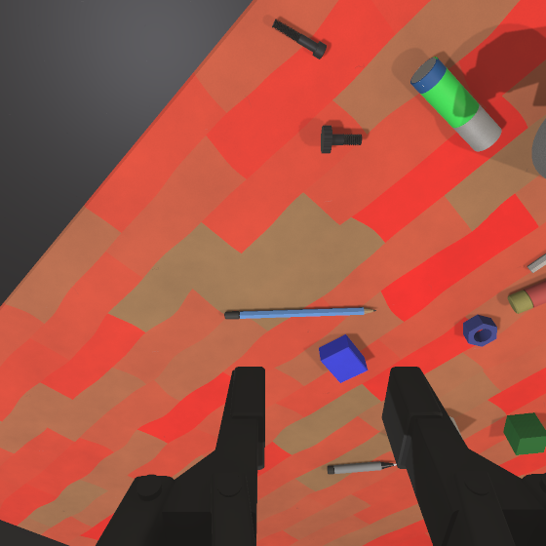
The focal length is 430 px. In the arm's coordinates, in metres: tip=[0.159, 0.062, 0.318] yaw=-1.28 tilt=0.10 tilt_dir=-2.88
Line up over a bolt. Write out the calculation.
Bolt: at (336, 139)
Going straight down, the gripper lands at: (288, 144)
Offset right in the picture ≈ 0.032 m
Offset up in the picture ≈ 0.007 m
Picture right, in the arm's axes = (cos(yaw), sin(yaw)) = (cos(-1.28), sin(-1.28)) = (0.287, -0.958)
Picture up, in the arm's axes = (-sin(yaw), cos(yaw)) = (0.958, 0.287)
Move = offset right × picture right + offset up × picture up = 0.032 × (0.287, -0.958) + 0.007 × (0.958, 0.287) = (0.016, -0.029) m
New position = tip + move = (0.159, 0.062) + (0.016, -0.029) = (0.175, 0.033) m
Distance to move = √(0.016² + (-0.029)²) = 0.033 m
Lined up before moving (within 0.02 m)? 0.033 ≥ 0.02, so no
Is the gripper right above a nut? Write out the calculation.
Nut: at (480, 335)
Going straight down, the gripper lands at: (288, 144)
Offset right in the picture ≈ 0.190 m
Offset up in the picture ≈ -0.178 m
Picture right, in the arm's axes = (cos(yaw), sin(yaw)) = (cos(-1.28), sin(-1.28)) = (0.287, -0.958)
Picture up, in the arm's axes = (-sin(yaw), cos(yaw)) = (0.958, 0.287)
Move = offset right × picture right + offset up × picture up = 0.190 × (0.287, -0.958) + (-0.178) × (0.958, 0.287) = (-0.116, -0.233) m
New position = tip + move = (0.159, 0.062) + (-0.116, -0.233) = (0.043, -0.171) m
Distance to move = √((-0.116)² + (-0.233)²) = 0.260 m
Lined up (within 0.02 m)? 0.260 ≥ 0.02, so no
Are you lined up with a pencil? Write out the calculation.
Pencil: at (296, 313)
Going straight down, the gripper lands at: (288, 144)
Offset right in the picture ≈ 0.013 m
Offset up in the picture ≈ -0.152 m
Picture right, in the arm's axes = (cos(yaw), sin(yaw)) = (cos(-1.28), sin(-1.28)) = (0.287, -0.958)
Picture up, in the arm's axes = (-sin(yaw), cos(yaw)) = (0.958, 0.287)
Move = offset right × picture right + offset up × picture up = 0.013 × (0.287, -0.958) + (-0.152) × (0.958, 0.287) = (-0.142, -0.056) m
New position = tip + move = (0.159, 0.062) + (-0.142, -0.056) = (0.017, 0.006) m
Distance to move = √((-0.142)² + (-0.056)²) = 0.153 m
Lined up (within 0.02 m)? 0.153 ≥ 0.02, so no
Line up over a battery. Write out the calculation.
Battery: at (455, 104)
Going straight down, the gripper lands at: (288, 144)
Offset right in the picture ≈ 0.106 m
Offset up in the picture ≈ 0.034 m
Picture right, in the arm's axes = (cos(yaw), sin(yaw)) = (cos(-1.28), sin(-1.28)) = (0.287, -0.958)
Picture up, in the arm's axes = (-sin(yaw), cos(yaw)) = (0.958, 0.287)
Move = offset right × picture right + offset up × picture up = 0.106 × (0.287, -0.958) + 0.034 × (0.958, 0.287) = (0.063, -0.092) m
New position = tip + move = (0.159, 0.062) + (0.063, -0.092) = (0.222, -0.030) m
Distance to move = √(0.063² + (-0.092)²) = 0.112 m
Lined up before moving (within 0.02 m)? 0.112 ≥ 0.02, so no
